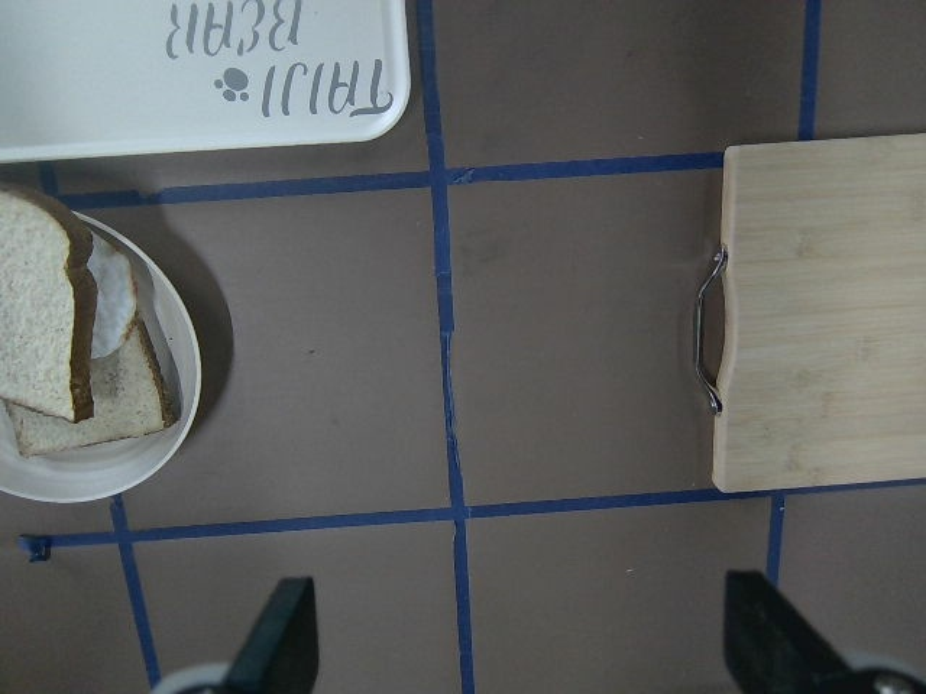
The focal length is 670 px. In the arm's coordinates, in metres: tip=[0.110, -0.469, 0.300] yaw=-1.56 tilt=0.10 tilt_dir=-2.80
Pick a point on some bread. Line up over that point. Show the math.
Bread: pixel (47, 245)
Going straight down, the gripper lands at: (470, 341)
Gap right in the image: about -0.240 m
Gap up in the image: about 0.074 m
Image right, in the arm's axes = (cos(yaw), sin(yaw)) = (cos(-1.56), sin(-1.56)) = (0.011, -1.000)
Image up, in the arm's axes = (-sin(yaw), cos(yaw)) = (1.000, 0.011)
Move = gap right * image right + gap up * image up = -0.240 * (0.011, -1.000) + 0.074 * (1.000, 0.011) = (0.071, 0.241) m
New position = tip + move = (0.110, -0.469) + (0.071, 0.241) = (0.181, -0.228) m
Distance to move = sqrt(0.071^2 + 0.241^2) = 0.251 m
Lined up to begin with (within 0.02 m)? 0.251 >= 0.02, so no
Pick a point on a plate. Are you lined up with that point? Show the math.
Plate: pixel (88, 473)
Going straight down, the gripper lands at: (470, 341)
Gap right in the image: about -0.263 m
Gap up in the image: about -0.083 m
Image right, in the arm's axes = (cos(yaw), sin(yaw)) = (cos(-1.56), sin(-1.56)) = (0.011, -1.000)
Image up, in the arm's axes = (-sin(yaw), cos(yaw)) = (1.000, 0.011)
Move = gap right * image right + gap up * image up = -0.263 * (0.011, -1.000) + (-0.083) * (1.000, 0.011) = (-0.086, 0.262) m
New position = tip + move = (0.110, -0.469) + (-0.086, 0.262) = (0.024, -0.207) m
Distance to move = sqrt((-0.086)^2 + 0.262^2) = 0.276 m
Lined up (within 0.02 m)? 0.276 >= 0.02, so no
